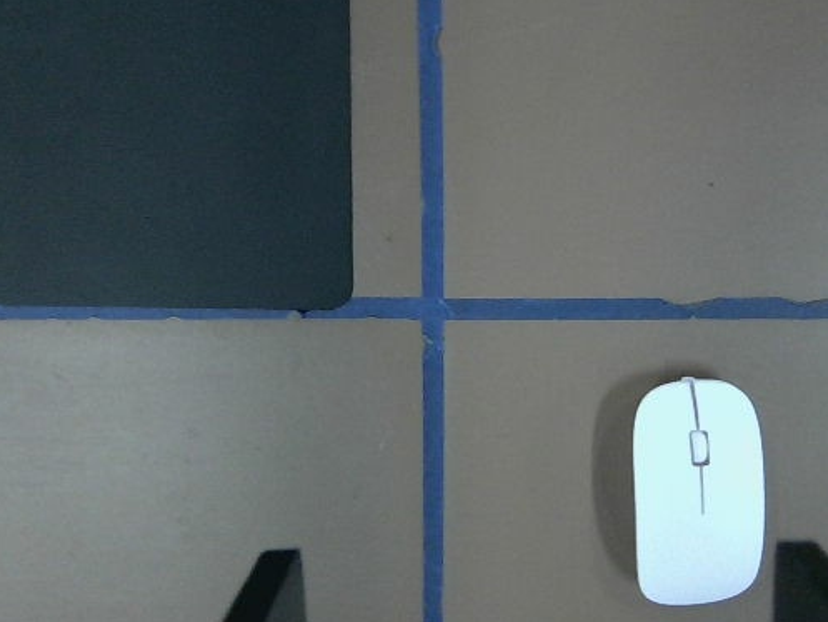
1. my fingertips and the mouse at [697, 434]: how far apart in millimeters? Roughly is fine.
198 millimeters
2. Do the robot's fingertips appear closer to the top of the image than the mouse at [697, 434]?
no
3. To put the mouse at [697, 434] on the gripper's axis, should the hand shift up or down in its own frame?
down
